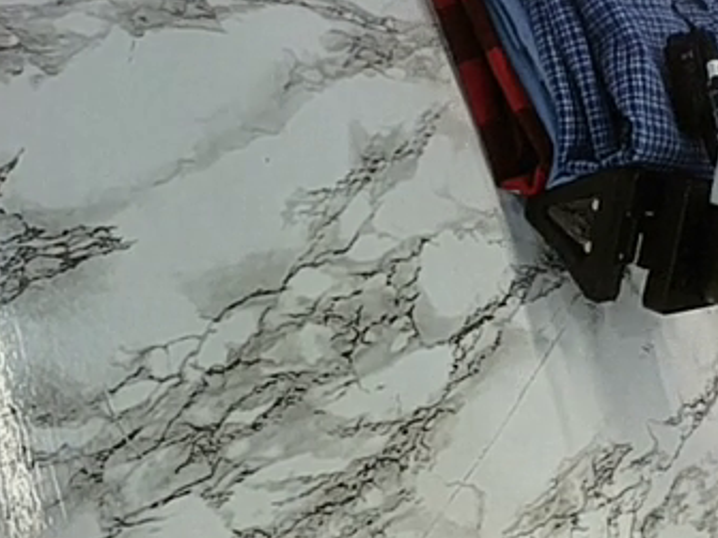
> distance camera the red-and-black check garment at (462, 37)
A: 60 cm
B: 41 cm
B
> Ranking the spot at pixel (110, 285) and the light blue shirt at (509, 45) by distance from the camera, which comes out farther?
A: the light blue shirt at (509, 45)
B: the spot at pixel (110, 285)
A
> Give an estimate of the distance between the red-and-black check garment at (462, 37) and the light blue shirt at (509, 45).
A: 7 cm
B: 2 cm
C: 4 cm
C
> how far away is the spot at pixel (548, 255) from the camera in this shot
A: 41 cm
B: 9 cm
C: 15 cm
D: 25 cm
A
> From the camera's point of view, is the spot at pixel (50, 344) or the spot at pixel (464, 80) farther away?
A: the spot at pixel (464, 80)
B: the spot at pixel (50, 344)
A
